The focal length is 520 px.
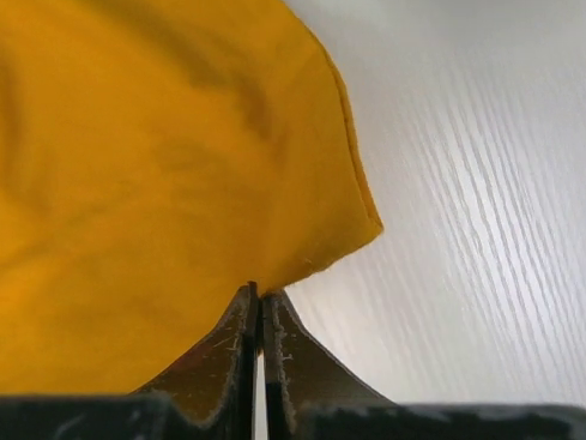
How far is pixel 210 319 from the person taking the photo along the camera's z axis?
0.25m

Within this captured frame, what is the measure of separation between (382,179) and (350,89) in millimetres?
41

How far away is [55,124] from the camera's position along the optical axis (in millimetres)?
241

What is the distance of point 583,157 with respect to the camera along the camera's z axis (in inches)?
8.55

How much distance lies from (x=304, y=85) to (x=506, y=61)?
0.08 m

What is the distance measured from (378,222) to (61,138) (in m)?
0.15

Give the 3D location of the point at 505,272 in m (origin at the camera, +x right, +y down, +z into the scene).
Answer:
(0.092, 0.023, 0.227)

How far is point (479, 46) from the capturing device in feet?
0.71

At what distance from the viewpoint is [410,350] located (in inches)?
9.34

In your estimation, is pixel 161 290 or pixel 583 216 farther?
pixel 161 290

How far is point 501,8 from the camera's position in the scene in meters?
0.21

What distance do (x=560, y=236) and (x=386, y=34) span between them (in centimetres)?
11.3

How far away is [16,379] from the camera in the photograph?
0.27 m

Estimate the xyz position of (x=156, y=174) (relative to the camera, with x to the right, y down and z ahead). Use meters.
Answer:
(-0.065, -0.021, 0.242)

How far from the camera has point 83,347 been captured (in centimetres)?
25.9

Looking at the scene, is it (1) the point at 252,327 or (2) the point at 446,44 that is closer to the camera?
(1) the point at 252,327

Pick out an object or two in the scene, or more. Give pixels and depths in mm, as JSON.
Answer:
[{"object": "orange shirt", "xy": [7, 136], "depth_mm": 241}]

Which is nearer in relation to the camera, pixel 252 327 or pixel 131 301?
pixel 252 327
